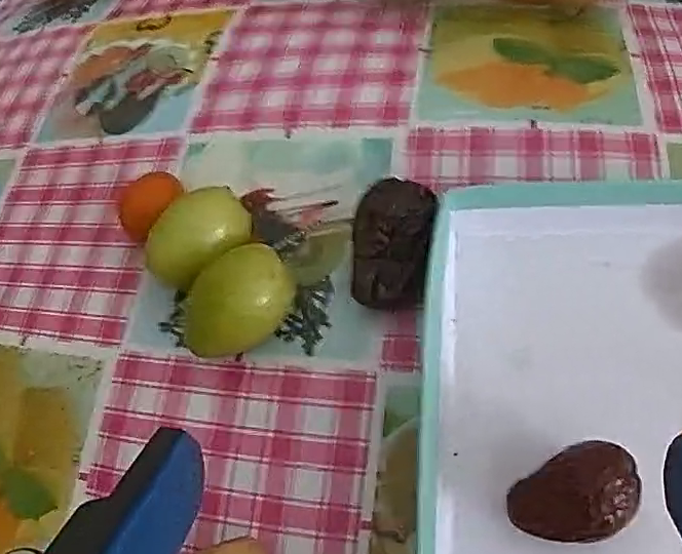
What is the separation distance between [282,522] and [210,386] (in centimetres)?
6.7

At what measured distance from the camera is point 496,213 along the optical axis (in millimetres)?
256

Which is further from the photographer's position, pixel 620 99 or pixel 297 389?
pixel 620 99

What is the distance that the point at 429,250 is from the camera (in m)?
0.254

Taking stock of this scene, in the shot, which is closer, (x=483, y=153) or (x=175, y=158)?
(x=483, y=153)

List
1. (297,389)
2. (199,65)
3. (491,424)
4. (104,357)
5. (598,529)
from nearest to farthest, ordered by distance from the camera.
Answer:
(598,529)
(491,424)
(297,389)
(104,357)
(199,65)

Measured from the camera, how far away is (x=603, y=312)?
238 mm

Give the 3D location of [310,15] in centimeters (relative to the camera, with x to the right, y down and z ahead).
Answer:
(-2.2, -16.4, 37.3)

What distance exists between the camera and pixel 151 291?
0.294 metres

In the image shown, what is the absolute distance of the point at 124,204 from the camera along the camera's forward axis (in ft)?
0.950

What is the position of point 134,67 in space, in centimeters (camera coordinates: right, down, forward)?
(-13.7, -13.4, 37.9)

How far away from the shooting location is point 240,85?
1.134 feet

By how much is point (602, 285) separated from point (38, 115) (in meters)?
0.357

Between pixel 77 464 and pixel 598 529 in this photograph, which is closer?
pixel 598 529

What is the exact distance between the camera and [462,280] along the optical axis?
258mm

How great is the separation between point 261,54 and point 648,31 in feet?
0.752

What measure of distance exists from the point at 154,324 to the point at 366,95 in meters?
0.157

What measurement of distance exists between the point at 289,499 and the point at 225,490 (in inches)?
1.05

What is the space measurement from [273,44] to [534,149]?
174 millimetres

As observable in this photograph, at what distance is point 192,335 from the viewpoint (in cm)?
25.3

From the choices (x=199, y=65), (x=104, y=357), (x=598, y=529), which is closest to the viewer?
(x=598, y=529)

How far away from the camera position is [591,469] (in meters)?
0.183

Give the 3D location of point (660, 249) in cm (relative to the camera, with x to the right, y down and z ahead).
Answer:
(13.6, -1.1, 24.5)
